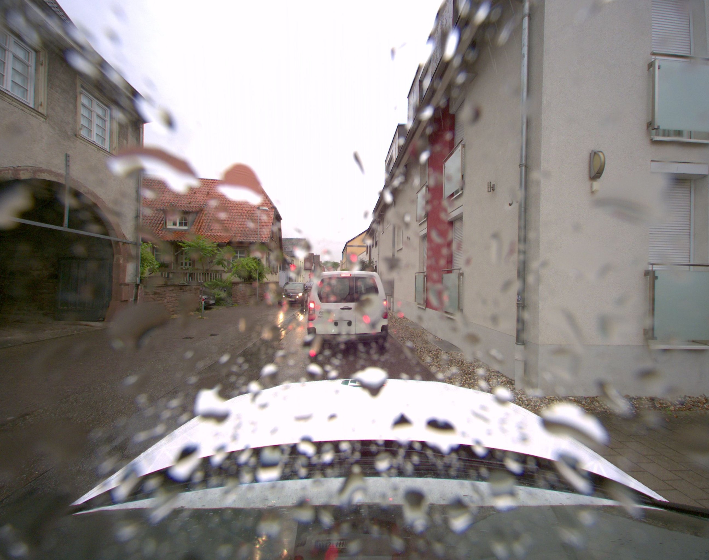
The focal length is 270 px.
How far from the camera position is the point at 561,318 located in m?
3.69

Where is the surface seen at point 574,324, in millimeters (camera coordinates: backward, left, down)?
(-3679, -2985, 627)

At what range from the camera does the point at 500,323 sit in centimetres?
450

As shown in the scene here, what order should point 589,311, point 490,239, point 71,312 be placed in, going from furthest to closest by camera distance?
point 71,312
point 490,239
point 589,311

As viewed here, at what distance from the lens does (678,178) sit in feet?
12.8

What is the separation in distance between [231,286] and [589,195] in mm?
17388

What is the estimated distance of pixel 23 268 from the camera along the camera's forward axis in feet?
26.6

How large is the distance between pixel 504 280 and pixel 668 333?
7.54 feet

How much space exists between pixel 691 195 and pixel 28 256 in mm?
15664

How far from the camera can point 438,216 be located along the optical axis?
24.8ft

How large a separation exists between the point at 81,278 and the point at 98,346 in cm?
393

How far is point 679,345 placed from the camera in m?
3.72

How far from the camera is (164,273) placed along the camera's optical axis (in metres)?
18.1

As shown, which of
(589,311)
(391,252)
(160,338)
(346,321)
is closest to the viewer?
(589,311)

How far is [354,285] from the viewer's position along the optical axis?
570 cm

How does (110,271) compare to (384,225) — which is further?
(384,225)

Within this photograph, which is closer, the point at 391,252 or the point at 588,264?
the point at 588,264

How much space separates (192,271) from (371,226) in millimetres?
13737

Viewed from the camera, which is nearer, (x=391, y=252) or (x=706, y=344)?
(x=706, y=344)

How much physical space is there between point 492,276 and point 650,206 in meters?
2.33

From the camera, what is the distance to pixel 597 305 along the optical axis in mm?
3752

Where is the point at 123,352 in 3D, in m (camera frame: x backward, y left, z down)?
(-5.38, 4.78, 1.47)

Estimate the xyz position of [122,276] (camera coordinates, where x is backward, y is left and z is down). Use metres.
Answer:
(-8.34, 7.45, -0.07)
